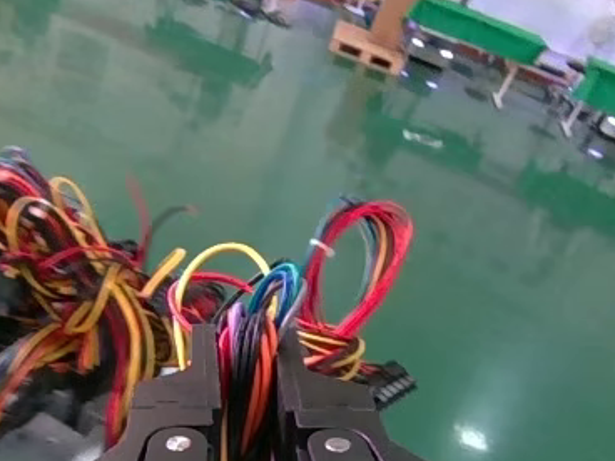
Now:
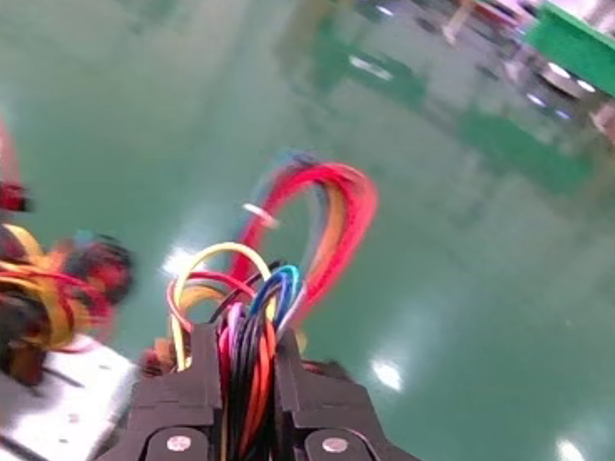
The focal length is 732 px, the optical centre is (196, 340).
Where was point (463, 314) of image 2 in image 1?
[545, 368]
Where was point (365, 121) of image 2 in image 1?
[423, 189]
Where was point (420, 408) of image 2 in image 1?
out of view
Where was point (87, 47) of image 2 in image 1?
[152, 147]
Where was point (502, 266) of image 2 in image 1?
[580, 318]
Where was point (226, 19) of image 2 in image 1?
[279, 109]
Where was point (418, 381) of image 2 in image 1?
[505, 439]
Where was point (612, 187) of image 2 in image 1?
out of view
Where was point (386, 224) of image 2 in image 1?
[456, 286]
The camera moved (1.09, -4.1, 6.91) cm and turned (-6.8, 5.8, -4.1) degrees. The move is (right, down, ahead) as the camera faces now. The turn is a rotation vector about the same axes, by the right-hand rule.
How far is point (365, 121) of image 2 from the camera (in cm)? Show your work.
In image 1: (423, 189)
Lens distortion: small
Corrected for the turn = (423, 189) rotated by (6.8, -5.8, 4.1) degrees = (363, 115)
Shift in y = 115 - 121 = -6 px, too small to triangulate
Depth: about 345.4 cm
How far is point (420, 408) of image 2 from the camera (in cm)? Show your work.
In image 1: out of view, so can't triangulate
Depth: about 215.5 cm
